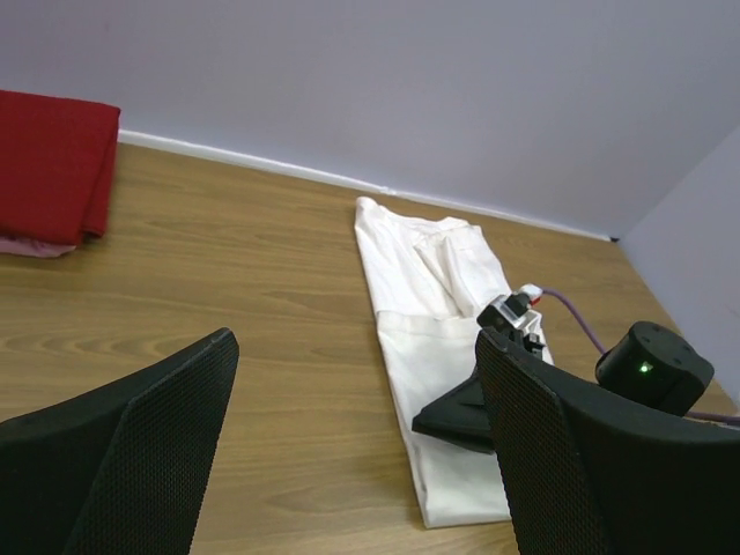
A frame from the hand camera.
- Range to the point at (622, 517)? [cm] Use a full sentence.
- Relative to the camera, the point at (622, 517) sits at a depth of 6.4 cm.
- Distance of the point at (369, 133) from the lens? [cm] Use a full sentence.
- The distance between the lens and the point at (369, 133) is 68.3 cm.
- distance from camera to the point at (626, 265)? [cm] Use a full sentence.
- The estimated depth of the point at (626, 265) from the camera is 89.5 cm.
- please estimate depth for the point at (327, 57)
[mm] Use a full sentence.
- Seen from the camera, the point at (327, 57) lies at a depth of 587 mm.
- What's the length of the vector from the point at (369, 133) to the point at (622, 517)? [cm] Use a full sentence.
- As the crow flies, the point at (369, 133) to the point at (622, 517) is 67.2 cm.
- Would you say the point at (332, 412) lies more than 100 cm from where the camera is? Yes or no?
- no
